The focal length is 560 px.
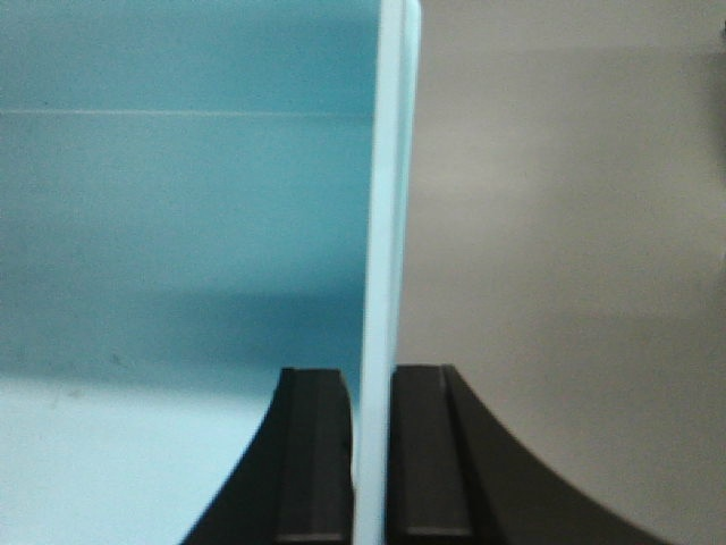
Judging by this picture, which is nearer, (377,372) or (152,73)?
(377,372)

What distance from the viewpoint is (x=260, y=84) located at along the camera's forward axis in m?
0.223

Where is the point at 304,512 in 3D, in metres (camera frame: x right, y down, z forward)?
(-0.008, 0.035, 0.075)

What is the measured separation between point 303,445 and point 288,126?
0.527 feet

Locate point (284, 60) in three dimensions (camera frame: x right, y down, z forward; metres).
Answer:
(-0.031, -0.075, 0.217)

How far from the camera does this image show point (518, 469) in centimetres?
8.0

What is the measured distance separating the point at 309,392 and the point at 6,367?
149 mm

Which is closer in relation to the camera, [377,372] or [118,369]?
[377,372]

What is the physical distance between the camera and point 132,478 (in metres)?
0.189

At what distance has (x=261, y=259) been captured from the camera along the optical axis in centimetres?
20.2

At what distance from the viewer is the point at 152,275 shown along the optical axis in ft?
0.664

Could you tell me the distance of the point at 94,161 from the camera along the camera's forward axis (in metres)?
0.219

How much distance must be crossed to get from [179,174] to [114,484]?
0.110 m

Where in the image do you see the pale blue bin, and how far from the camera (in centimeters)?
(183, 227), 20.3 centimeters

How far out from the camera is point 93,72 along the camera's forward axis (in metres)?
0.225

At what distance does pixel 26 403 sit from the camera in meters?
0.211

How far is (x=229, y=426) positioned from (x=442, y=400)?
0.430 feet
